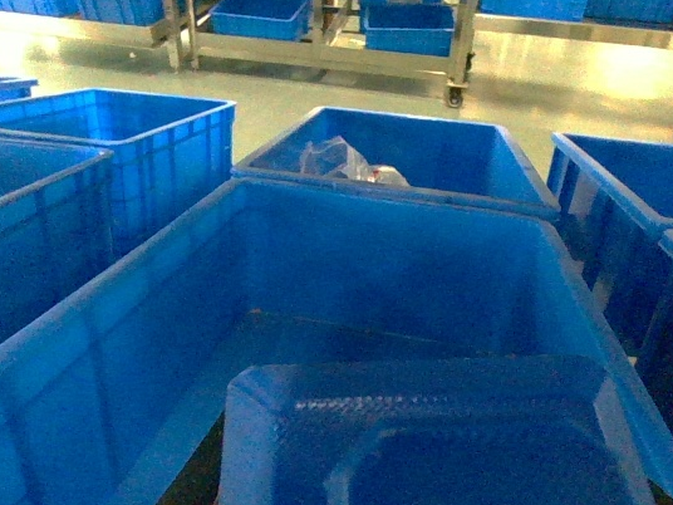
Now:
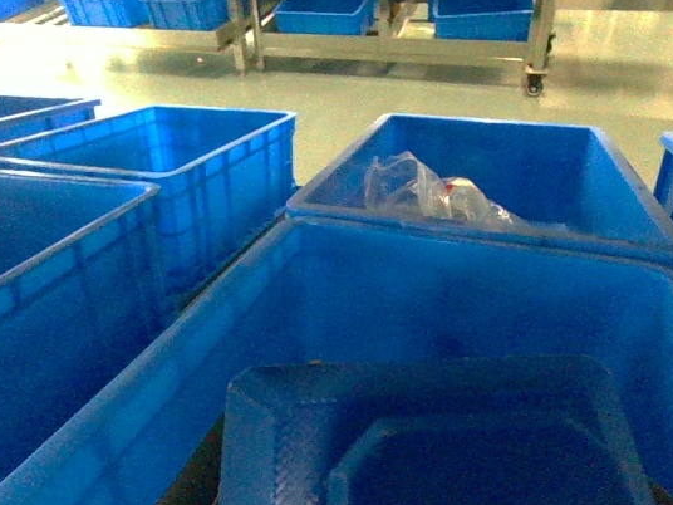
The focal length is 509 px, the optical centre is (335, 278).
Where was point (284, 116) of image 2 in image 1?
[224, 104]
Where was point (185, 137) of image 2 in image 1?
[125, 121]
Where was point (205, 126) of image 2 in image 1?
[146, 111]
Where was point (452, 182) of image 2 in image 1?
[378, 169]
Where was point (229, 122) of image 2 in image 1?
[170, 108]
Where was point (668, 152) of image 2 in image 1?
[557, 148]
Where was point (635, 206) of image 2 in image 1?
[523, 181]
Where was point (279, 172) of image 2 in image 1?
[219, 156]
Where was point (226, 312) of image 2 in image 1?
[184, 243]
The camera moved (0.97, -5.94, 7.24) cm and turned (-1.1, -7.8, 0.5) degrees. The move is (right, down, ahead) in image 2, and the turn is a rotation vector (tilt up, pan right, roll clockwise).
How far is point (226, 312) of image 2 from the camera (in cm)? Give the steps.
Match in image 1: (184, 243)
Lens distortion: small
Without the rotation = (184, 243) rotated by (1.1, 7.8, -0.5) degrees = (256, 235)
Shift in y = 235 - 312 = -77 px
Pixels from centre = 235 - 278 = -43 px
Depth = (focal length * move down - pixels from centre * move ahead) / shift = (509 * (-5.94) - (-43) * 7.24) / (-77) = (-3023.46 - (-311.32)) / (-77) = -2712.14 / (-77) = 35.2 cm
